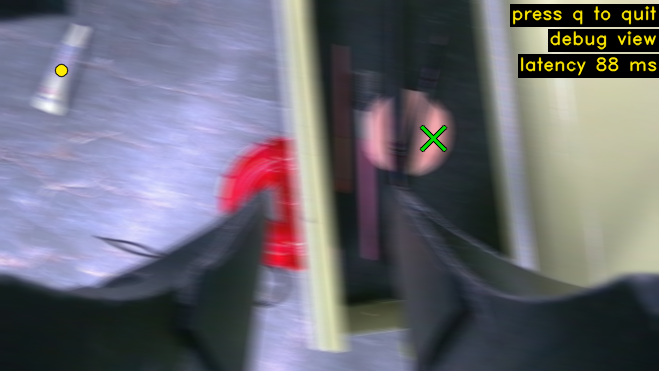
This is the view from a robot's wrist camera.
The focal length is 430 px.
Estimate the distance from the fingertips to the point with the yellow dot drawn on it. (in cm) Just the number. 28.0
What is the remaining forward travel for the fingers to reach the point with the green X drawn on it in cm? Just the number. 11.3
